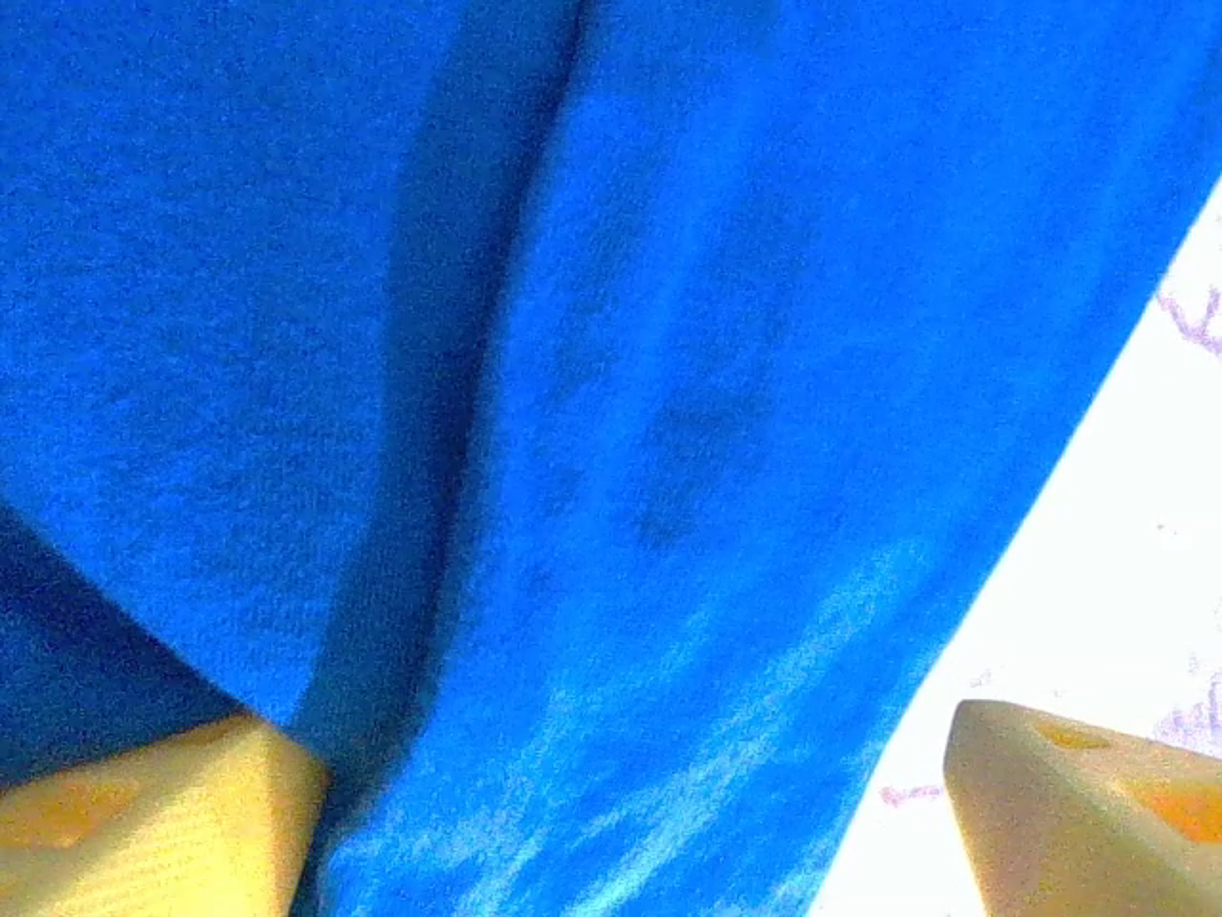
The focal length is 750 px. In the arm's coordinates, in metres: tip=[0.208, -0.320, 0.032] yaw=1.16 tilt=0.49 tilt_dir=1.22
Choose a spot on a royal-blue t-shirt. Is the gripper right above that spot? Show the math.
Royal-blue t-shirt: at (669, 383)
Going straight down, the gripper lands at: (602, 702)
Error right in the picture ≈ 0.011 m
Error up in the picture ≈ 0.042 m
Picture right, in the arm's axes = (cos(yaw), sin(yaw)) = (cos(1.16), sin(1.16)) = (0.399, 0.917)
Picture up, in the arm's axes = (-sin(yaw), cos(yaw)) = (-0.917, 0.399)
Move = error right · picture right + error up · picture up = 0.011 · (0.399, 0.917) + 0.042 · (-0.917, 0.399) = (-0.034, 0.027) m
Target = tip + move = (0.208, -0.320) + (-0.034, 0.027) = (0.174, -0.293) m
Length of the move = √((-0.034)² + 0.027²) = 0.043 m
Lined up (within 0.02 m)? 0.043 ≥ 0.02, so no
